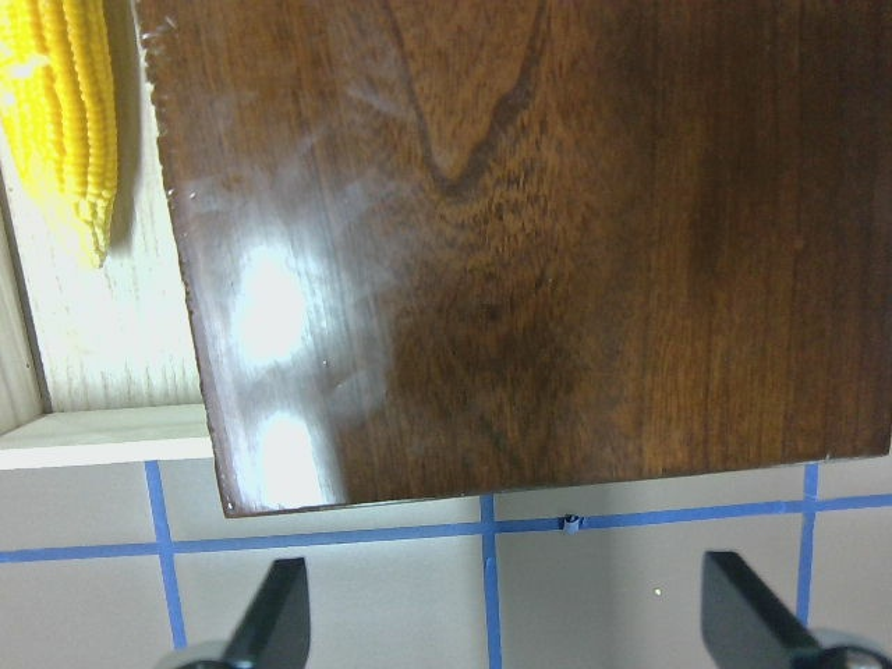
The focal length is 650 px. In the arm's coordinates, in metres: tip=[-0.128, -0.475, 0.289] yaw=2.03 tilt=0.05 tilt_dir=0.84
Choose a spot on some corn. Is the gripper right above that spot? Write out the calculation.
Corn: pixel (57, 91)
Spot straight below the gripper: (479, 449)
Offset right in the image ≈ -0.169 m
Offset up in the image ≈ 0.141 m
Image right, in the arm's axes = (cos(yaw), sin(yaw)) = (cos(2.03), sin(2.03)) = (-0.443, 0.896)
Image up, in the arm's axes = (-sin(yaw), cos(yaw)) = (-0.896, -0.443)
Move = offset right × image right + offset up × image up = -0.169 × (-0.443, 0.896) + 0.141 × (-0.896, -0.443) = (-0.051, -0.214) m
New position = tip + move = (-0.128, -0.475) + (-0.051, -0.214) = (-0.179, -0.689) m
Length of the move = √((-0.051)² + (-0.214)²) = 0.220 m
Lined up (within 0.02 m)? 0.220 ≥ 0.02, so no
